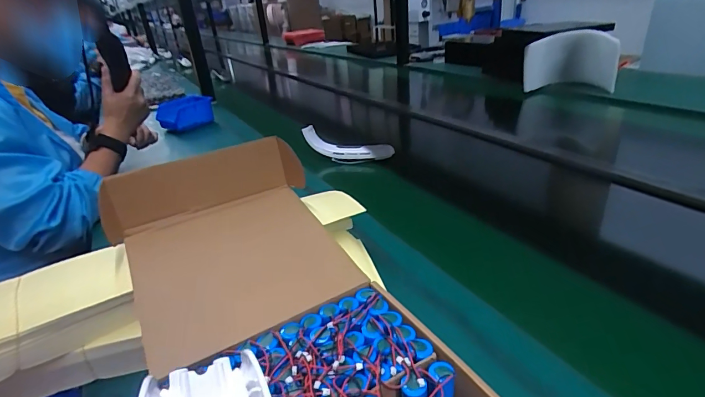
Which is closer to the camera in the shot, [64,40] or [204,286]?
[204,286]

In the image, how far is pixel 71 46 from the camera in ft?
3.63

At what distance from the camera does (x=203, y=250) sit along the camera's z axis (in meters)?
0.45

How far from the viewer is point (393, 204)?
81.4 centimetres

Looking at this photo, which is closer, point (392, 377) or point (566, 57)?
point (392, 377)

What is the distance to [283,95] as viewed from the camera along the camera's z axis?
91.64 inches

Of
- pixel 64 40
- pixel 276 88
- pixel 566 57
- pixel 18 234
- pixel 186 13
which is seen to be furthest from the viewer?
pixel 276 88

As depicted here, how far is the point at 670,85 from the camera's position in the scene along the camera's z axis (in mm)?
1212

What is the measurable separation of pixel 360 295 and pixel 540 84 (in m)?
1.15

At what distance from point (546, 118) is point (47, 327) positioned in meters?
1.32

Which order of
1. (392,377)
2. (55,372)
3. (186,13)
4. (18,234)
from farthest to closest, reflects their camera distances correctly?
(186,13), (18,234), (55,372), (392,377)

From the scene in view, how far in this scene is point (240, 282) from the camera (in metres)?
0.44

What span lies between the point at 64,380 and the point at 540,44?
50.69 inches

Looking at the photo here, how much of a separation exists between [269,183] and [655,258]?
1.49 metres

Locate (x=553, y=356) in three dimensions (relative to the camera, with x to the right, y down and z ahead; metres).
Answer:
(0.189, 0.148, 0.368)

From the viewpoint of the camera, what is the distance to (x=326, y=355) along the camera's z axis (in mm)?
302

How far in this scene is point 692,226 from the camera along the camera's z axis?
49.89 inches

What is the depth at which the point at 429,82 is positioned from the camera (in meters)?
2.00

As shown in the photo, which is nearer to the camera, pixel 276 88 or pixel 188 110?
pixel 188 110

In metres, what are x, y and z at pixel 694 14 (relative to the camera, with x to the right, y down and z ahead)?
(1.089, -0.587, 1.251)

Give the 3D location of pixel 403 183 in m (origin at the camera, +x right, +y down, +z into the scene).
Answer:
(0.105, -0.030, 0.802)

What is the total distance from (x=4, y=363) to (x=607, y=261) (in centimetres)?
173.6

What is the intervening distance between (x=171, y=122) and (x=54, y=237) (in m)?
0.59
